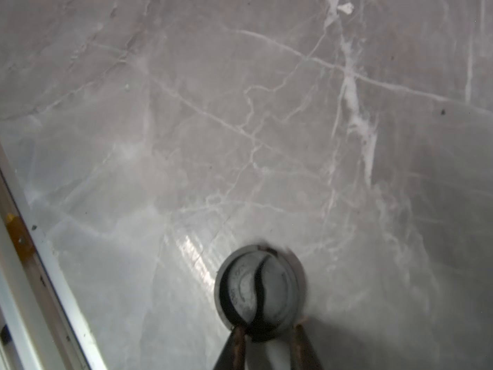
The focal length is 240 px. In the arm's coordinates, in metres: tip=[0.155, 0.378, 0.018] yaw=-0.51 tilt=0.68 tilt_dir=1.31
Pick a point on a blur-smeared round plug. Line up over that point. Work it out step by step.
Blur-smeared round plug: at (277, 286)
Spot straight below the gripper: (270, 336)
Gap right in the image: about 0.003 m
Gap up in the image: about 0.018 m
Image right, in the arm's axes = (cos(yaw), sin(yaw)) = (cos(-0.51), sin(-0.51)) = (0.873, -0.488)
Image up, in the arm's axes = (-sin(yaw), cos(yaw)) = (0.488, 0.873)
Move = gap right * image right + gap up * image up = 0.003 * (0.873, -0.488) + 0.018 * (0.488, 0.873) = (0.011, 0.014) m
New position = tip + move = (0.155, 0.378) + (0.011, 0.014) = (0.166, 0.392) m
Length of the move = sqrt(0.011^2 + 0.014^2) = 0.018 m
Lined up already (within 0.02 m)? 0.018 < 0.02, so yes
